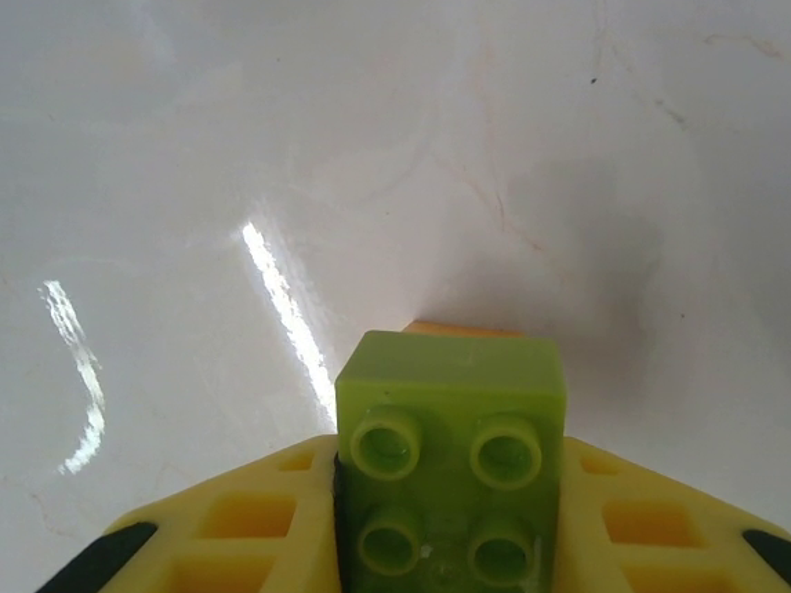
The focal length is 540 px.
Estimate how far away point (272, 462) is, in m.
0.080
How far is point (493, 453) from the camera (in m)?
0.074
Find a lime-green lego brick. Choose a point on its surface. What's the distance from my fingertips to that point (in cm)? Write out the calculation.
Where the fingertips would meet: pixel (446, 465), depth ≈ 9.4 cm
Lime-green lego brick: pixel (452, 422), depth ≈ 7.4 cm
Forward = object depth − fingertip depth = 7.4 − 9.4 = -2.0 cm
Right of the fingertips ≈ 0.0 cm
Down from the fingertips ≈ -1.3 cm
Distance = √(forward² + right² + down²) = √((-2.0)² + 0.0² + (-1.3)²) = 2.4 cm
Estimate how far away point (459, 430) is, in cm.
7.4
